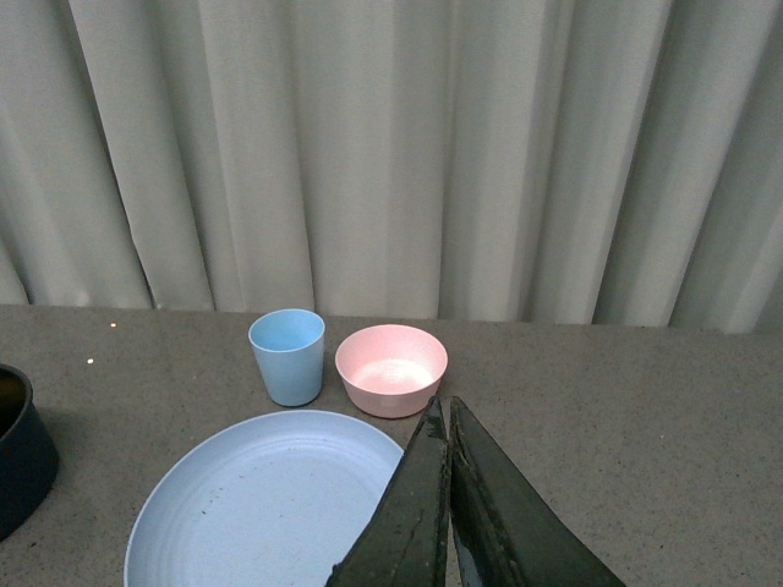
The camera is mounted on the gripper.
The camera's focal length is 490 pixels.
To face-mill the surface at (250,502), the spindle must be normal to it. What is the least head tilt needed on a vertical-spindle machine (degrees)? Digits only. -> 2
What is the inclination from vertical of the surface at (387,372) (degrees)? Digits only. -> 83
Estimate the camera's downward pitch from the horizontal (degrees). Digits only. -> 30
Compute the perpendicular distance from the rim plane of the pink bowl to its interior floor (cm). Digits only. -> 4.3
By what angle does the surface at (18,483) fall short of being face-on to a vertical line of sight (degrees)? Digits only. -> 84
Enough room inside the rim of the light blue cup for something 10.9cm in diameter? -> no
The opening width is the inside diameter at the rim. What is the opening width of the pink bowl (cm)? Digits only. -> 11.4
